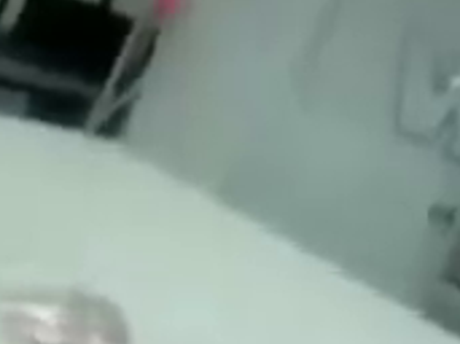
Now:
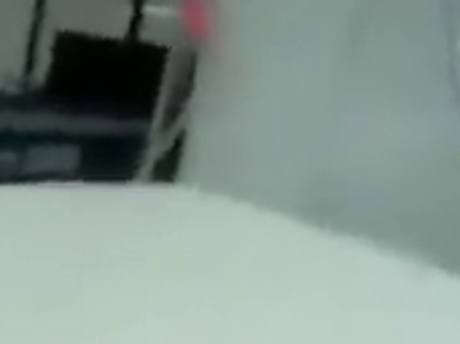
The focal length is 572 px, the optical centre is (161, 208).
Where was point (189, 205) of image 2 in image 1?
[116, 158]
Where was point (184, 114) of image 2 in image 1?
[135, 85]
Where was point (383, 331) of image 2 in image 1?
[251, 282]
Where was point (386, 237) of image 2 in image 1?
[299, 240]
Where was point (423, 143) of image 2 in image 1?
[353, 161]
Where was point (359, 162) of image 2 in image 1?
[289, 165]
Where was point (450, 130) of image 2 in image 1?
[382, 154]
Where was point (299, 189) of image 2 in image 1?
[227, 178]
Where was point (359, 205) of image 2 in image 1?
[280, 205]
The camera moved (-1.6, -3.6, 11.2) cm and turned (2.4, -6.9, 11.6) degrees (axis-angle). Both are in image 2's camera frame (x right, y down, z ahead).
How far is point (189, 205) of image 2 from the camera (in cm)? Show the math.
Match in image 1: (116, 158)
Lens distortion: small
With the camera's turn undone = (116, 158) rotated by (-2.4, 6.9, -11.6) degrees = (178, 185)
Disparity in y = 185 - 205 = -20 px
Pixels from centre = 185 - 208 = -23 px
Depth = (focal length * move down - pixels from centre * move ahead) / disparity = (572 * (-3.6) - (-23) * 11.2) / (-20) = (-2059.2 - (-257.6)) / (-20) = -1801.6 / (-20) = 90.1 cm
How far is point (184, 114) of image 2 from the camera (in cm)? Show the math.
Match in image 1: (135, 85)
Lens distortion: small
With the camera's turn undone = (135, 85) rotated by (-2.4, 6.9, -11.6) degrees = (182, 111)
Disparity in y = 111 - 114 = -3 px, too small to triangulate
Depth ~ 280.9 cm
